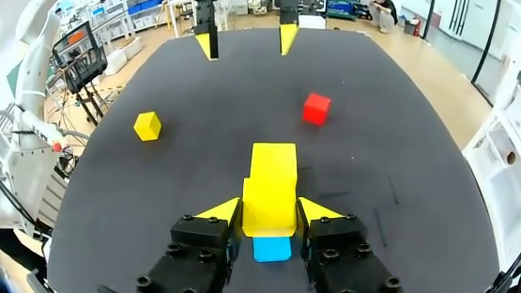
**Toward the red cube at 317,104: must the yellow cube at 148,126 shift left or right in the frame?**
Right

**Determine whether the red cube at 317,104 is down or up from the small matte blue cube at 268,248 in the image.**
Up

**With the small matte blue cube at 268,248 as the goal, is the required motion of the yellow cube at 148,126 to the left or to the right in the image?**
Right

**Is the red cube at 317,104 over 2 cm wide?**
Yes

**Judging by the image, which way, down or up, should the yellow cube at 148,126 go to reach the small matte blue cube at 268,248?**
Down

